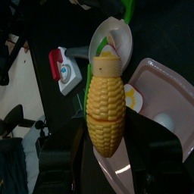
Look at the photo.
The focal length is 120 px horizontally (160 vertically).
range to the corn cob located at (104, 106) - 8 centimeters
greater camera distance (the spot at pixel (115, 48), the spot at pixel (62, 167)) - the spot at pixel (115, 48)
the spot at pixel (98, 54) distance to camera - 34 centimeters
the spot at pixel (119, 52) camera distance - 32 centimeters
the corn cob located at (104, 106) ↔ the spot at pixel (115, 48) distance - 27 centimeters
